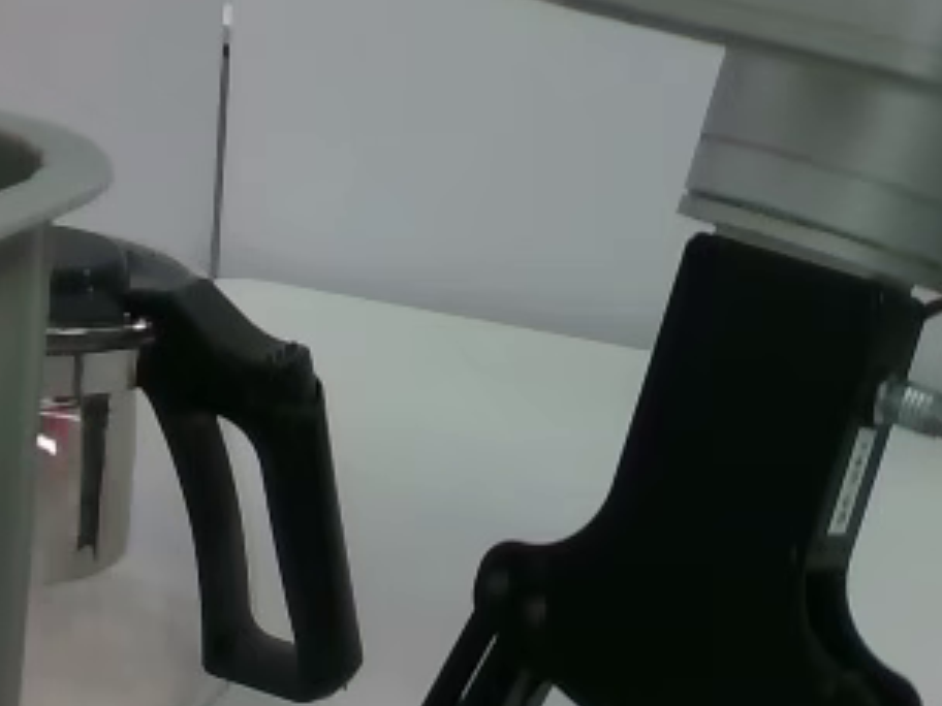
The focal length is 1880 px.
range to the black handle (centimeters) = 46.0
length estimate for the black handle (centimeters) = 11.0
